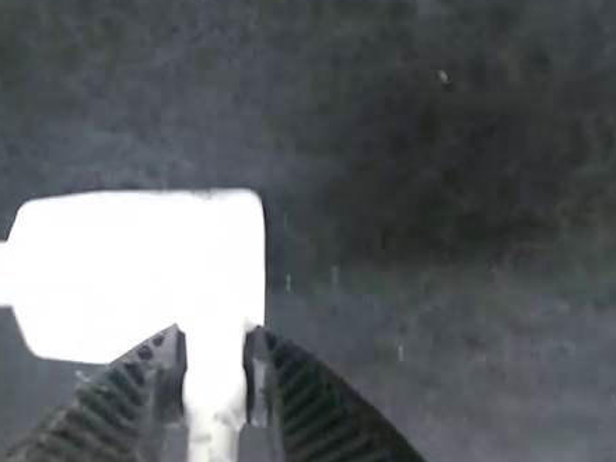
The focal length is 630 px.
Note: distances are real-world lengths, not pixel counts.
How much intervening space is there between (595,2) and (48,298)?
10.6 centimetres

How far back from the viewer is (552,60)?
103 millimetres

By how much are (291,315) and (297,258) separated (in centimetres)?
1.9

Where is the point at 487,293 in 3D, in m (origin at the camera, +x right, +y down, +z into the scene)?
(0.038, 0.013, 0.140)

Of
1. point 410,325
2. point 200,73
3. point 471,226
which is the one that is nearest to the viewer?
point 200,73

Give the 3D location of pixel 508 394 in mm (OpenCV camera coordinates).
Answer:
(52, 42, 168)

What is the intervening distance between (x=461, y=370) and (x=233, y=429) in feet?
0.220

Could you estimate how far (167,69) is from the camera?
0.103m

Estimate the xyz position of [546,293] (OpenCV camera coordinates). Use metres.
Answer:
(0.051, 0.013, 0.140)

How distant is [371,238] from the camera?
12.9cm

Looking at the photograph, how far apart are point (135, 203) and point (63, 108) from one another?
2.3cm

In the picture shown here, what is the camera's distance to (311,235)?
12.9cm

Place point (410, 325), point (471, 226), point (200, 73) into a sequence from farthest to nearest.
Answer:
point (410, 325)
point (471, 226)
point (200, 73)

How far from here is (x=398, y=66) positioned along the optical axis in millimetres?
103

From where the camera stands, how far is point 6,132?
111 mm

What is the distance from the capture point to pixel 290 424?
0.102 metres

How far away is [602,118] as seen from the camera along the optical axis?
0.361 ft

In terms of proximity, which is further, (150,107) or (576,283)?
(576,283)

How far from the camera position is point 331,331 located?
15.1cm

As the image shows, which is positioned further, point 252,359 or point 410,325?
point 410,325

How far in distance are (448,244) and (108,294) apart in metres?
0.069

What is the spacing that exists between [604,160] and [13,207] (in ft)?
0.361

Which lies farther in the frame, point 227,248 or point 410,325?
point 410,325
